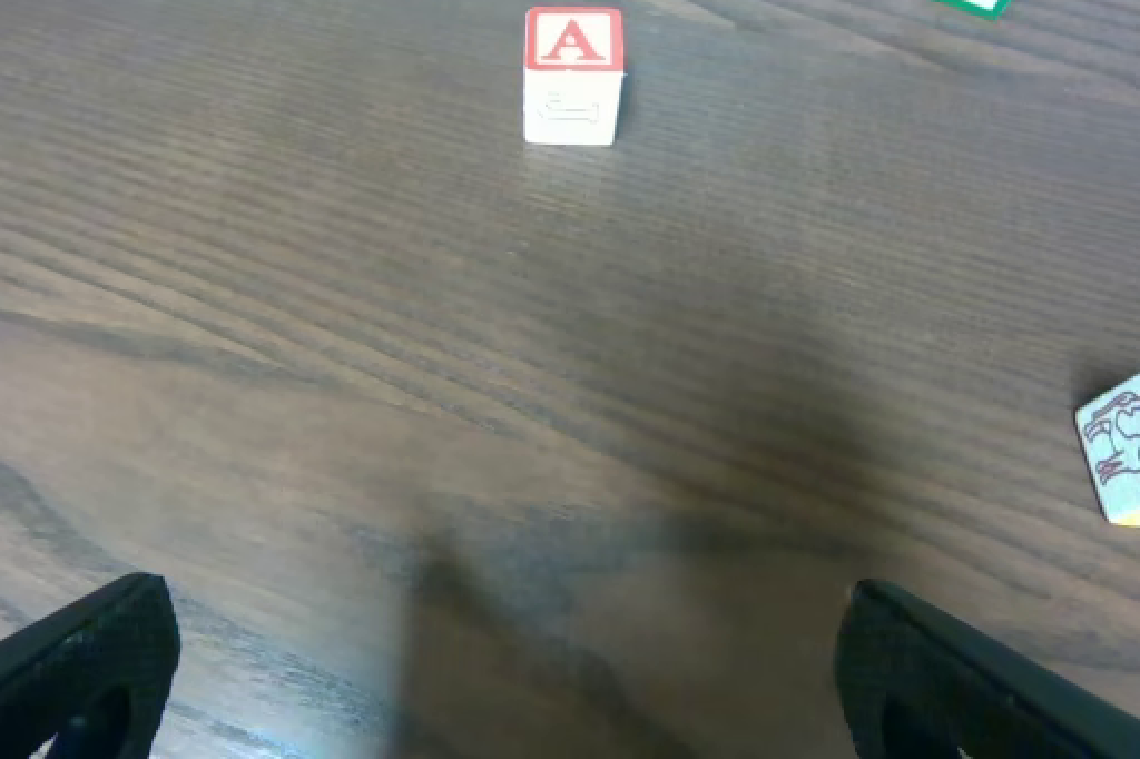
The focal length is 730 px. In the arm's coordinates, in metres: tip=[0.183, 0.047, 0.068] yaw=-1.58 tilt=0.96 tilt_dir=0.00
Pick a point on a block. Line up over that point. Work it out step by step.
Block: pixel (571, 34)
Spot straight below the gripper: (500, 675)
Error right in the image ≈ 0.021 m
Error up in the image ≈ 0.179 m
Image right, in the arm's axes = (cos(yaw), sin(yaw)) = (cos(-1.58), sin(-1.58)) = (-0.009, -1.000)
Image up, in the arm's axes = (-sin(yaw), cos(yaw)) = (1.000, -0.009)
Move = error right × image right + error up × image up = 0.021 × (-0.009, -1.000) + 0.179 × (1.000, -0.009) = (0.179, -0.023) m
New position = tip + move = (0.183, 0.047) + (0.179, -0.023) = (0.362, 0.024) m
Length of the move = √(0.179² + (-0.023)²) = 0.180 m
Lined up already (within 0.02 m)? 0.180 ≥ 0.02, so no
